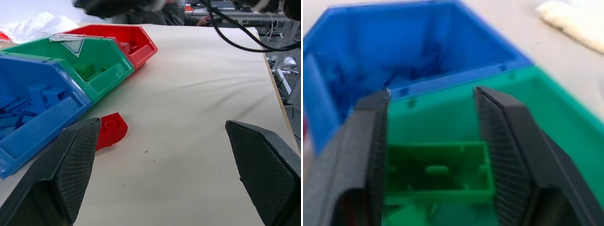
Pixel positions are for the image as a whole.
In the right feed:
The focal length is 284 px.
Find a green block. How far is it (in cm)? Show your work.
Position in the image: (437, 172)
Endpoints: (438, 143), (439, 201)
Size in pixels = √((439 − 438)² + (201 − 143)²) = 58 px
Real size ≈ 1.6 cm
Distance = focal length × real size / size in pixels = 284 × 1.6 / 58 = 7.8 cm
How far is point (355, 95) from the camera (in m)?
0.26
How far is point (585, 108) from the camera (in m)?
0.19
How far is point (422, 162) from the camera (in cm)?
8.5
